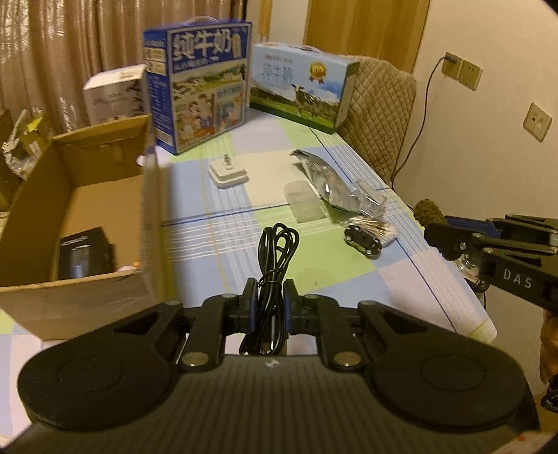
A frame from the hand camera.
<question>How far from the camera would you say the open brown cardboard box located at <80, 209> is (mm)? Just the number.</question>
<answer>399</answer>
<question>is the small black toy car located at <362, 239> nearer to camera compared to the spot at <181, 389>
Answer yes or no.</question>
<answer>No.</answer>
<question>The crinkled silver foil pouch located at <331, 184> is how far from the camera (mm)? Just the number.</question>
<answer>430</answer>
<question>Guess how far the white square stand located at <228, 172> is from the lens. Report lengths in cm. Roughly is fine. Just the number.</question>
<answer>47</answer>
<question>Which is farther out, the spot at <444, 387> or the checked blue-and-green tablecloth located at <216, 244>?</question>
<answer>checked blue-and-green tablecloth located at <216, 244></answer>
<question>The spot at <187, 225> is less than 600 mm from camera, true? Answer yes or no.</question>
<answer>Yes.</answer>
